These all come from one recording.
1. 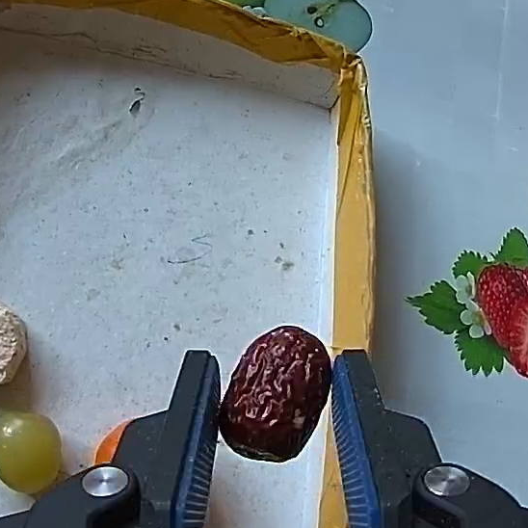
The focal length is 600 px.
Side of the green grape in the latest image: left.
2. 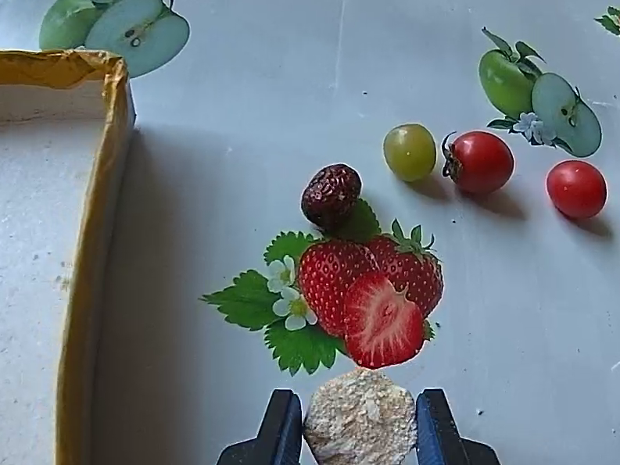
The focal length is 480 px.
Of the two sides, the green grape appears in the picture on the right.
